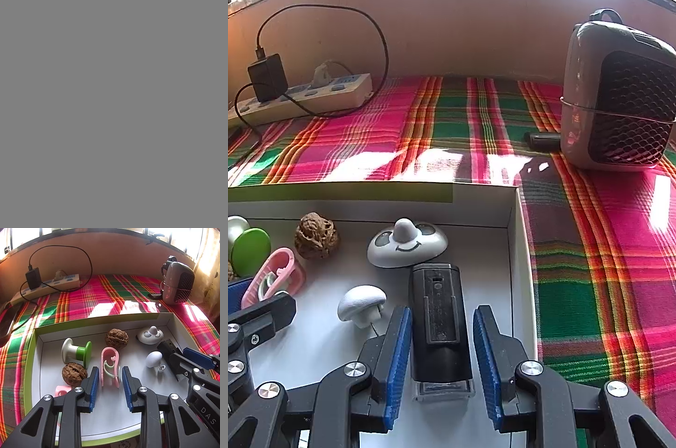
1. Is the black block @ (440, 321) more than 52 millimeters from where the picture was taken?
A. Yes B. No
A
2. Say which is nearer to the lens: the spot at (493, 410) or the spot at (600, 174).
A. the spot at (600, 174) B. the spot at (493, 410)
B
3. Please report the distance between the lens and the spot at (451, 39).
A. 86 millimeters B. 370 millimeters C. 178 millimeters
B
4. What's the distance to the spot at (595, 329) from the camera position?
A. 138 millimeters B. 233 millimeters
A
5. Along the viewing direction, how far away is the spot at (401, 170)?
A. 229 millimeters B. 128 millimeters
A
